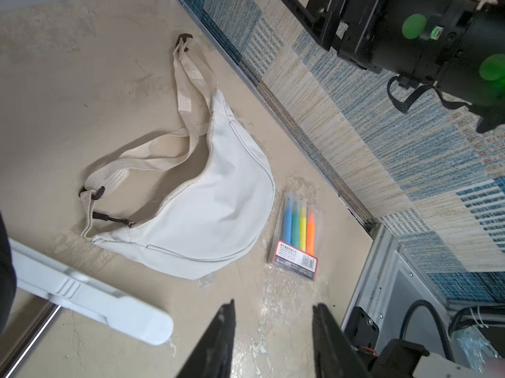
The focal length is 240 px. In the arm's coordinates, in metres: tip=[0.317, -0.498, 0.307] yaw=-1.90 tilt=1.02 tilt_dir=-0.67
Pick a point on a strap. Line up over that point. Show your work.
Strap: pixel (104, 181)
Going straight down, the gripper lands at: (174, 311)
Offset right in the image ≈ -0.118 m
Offset up in the image ≈ 0.149 m
Image right, in the arm's axes = (cos(yaw), sin(yaw)) = (cos(-1.90), sin(-1.90)) = (-0.323, -0.946)
Image up, in the arm's axes = (-sin(yaw), cos(yaw)) = (0.946, -0.323)
Move = offset right × image right + offset up × image up = -0.118 × (-0.323, -0.946) + 0.149 × (0.946, -0.323) = (0.179, 0.064) m
Target = tip + move = (0.317, -0.498) + (0.179, 0.064) = (0.496, -0.434) m
Length of the move = √(0.179² + 0.064²) = 0.190 m
Lined up before moving (within 0.02 m)? 0.190 ≥ 0.02, so no
